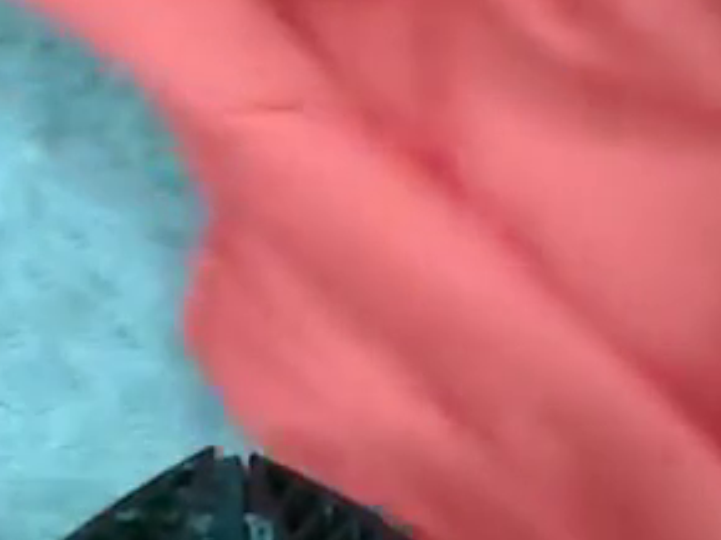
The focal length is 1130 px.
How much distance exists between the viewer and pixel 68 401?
156 mm

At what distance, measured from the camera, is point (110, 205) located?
0.487 feet

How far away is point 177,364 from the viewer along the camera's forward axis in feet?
0.52

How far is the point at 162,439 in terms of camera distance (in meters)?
0.16

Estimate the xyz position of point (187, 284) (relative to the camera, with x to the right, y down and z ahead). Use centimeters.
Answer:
(-2.4, 0.2, 15.3)

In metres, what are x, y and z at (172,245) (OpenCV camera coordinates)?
(-0.025, -0.003, 0.151)

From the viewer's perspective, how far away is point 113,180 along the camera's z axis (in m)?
0.15

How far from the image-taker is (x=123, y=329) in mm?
154

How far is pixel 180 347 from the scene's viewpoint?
15.6cm

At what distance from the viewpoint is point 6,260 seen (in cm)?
14.8

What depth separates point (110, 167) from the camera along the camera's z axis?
147 mm
